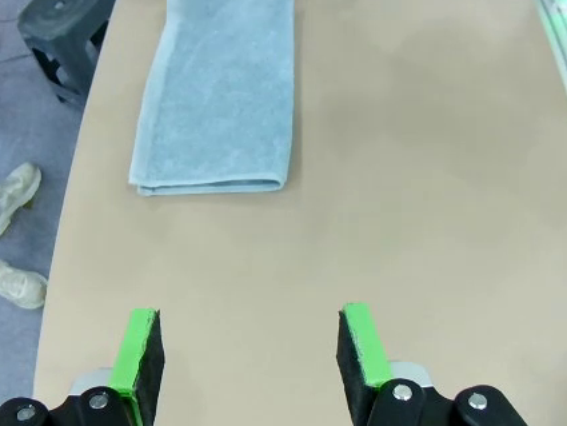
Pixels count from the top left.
farthest of the spot at pixel (158, 128) and the spot at pixel (418, 279)	the spot at pixel (158, 128)
estimated depth of the spot at pixel (472, 104)	20.2 inches
the spot at pixel (458, 163) depth from viewpoint	19.2 inches
